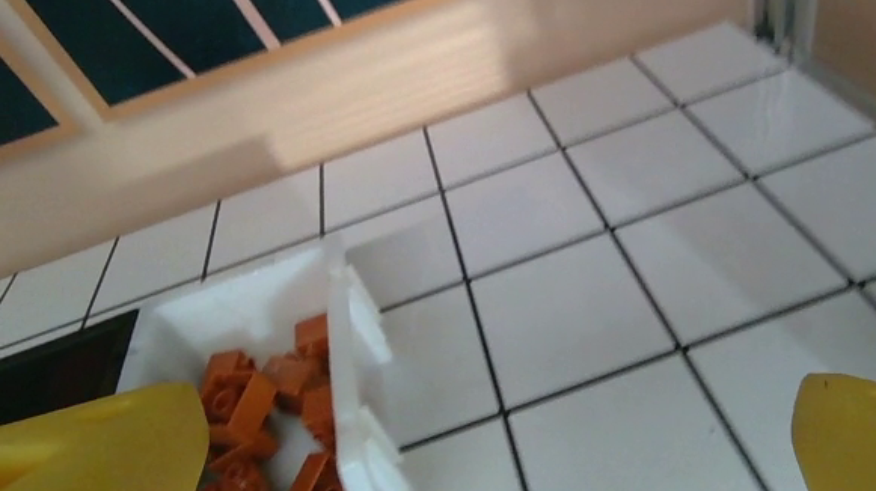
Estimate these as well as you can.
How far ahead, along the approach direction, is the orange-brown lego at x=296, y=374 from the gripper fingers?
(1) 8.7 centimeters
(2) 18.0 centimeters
2
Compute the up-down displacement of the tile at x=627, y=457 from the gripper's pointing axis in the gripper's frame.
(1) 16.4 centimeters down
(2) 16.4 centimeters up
1
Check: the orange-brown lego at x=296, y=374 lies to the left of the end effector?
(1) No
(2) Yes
2
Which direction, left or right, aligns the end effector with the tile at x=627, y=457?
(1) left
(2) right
2
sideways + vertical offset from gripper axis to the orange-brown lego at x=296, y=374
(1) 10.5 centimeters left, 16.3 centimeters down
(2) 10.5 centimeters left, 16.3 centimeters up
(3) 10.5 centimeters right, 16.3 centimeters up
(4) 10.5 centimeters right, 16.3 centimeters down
1
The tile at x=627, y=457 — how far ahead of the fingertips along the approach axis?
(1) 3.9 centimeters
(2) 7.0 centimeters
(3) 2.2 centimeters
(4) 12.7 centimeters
4
